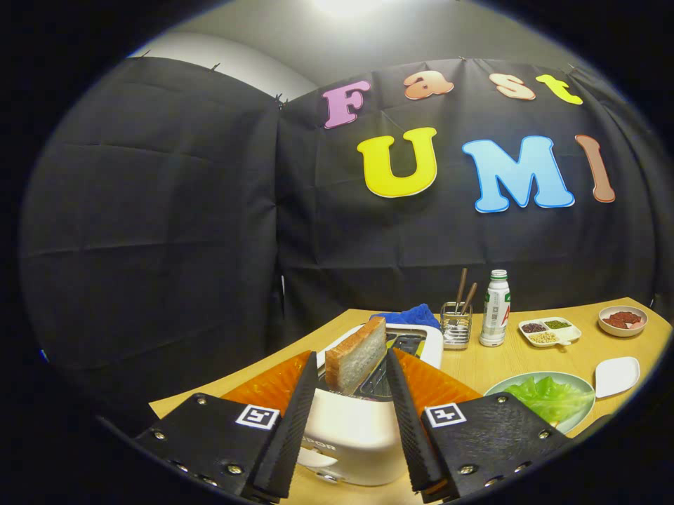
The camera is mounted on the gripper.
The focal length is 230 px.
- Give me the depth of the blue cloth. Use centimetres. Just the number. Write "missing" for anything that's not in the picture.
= 52.7
